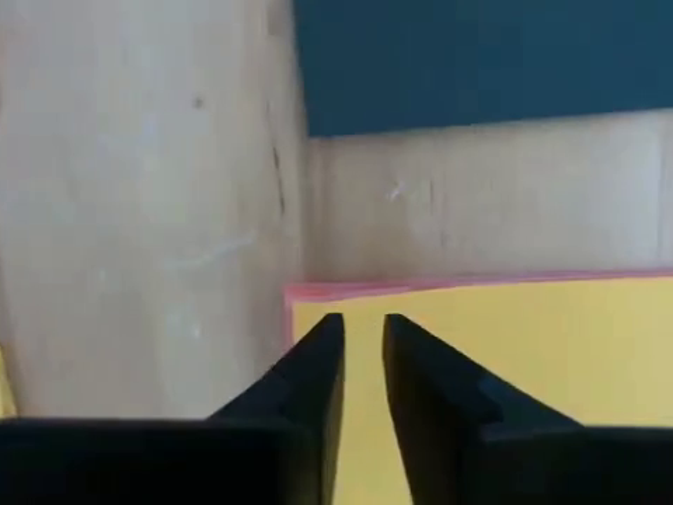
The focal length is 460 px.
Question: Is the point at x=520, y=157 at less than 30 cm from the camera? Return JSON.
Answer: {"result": true}

